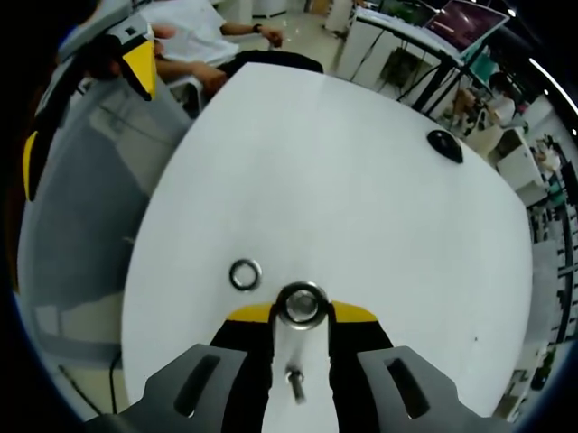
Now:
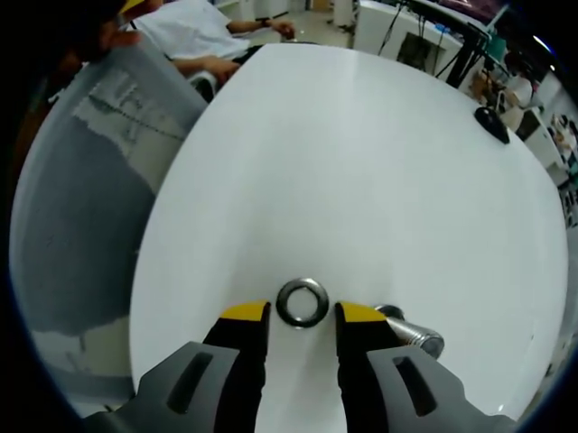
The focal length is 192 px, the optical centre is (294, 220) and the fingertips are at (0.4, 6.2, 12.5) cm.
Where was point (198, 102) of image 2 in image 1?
[185, 120]
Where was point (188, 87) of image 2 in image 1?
[178, 108]
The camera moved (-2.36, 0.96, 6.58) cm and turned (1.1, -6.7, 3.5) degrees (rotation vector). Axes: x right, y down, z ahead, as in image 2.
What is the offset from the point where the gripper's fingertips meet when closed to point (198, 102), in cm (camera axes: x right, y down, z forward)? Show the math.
In image 1: (185, 120)
Lens distortion: too large to triangulate
Estimated depth ≈ 18.5 cm
Right of the camera ≈ -12.2 cm
Down from the camera ≈ -14.9 cm
From the fingertips = (right, down, depth) - fingertips = (-12.2, -14.9, 18.5) - (0.4, 6.2, 12.5) = (-12.6, -21.1, 6.0) cm
If I closed now, would that point be between the fingertips? no
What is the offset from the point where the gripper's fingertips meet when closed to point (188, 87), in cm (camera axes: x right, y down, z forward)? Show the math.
In image 1: (178, 108)
Lens distortion: too large to triangulate
Estimated depth ≈ 16.5 cm
Right of the camera ≈ -13.0 cm
Down from the camera ≈ -16.2 cm
From the fingertips = (right, down, depth) - fingertips = (-13.0, -16.2, 16.5) - (0.4, 6.2, 12.5) = (-13.4, -22.4, 4.0) cm
If I closed now, would that point be between the fingertips? no
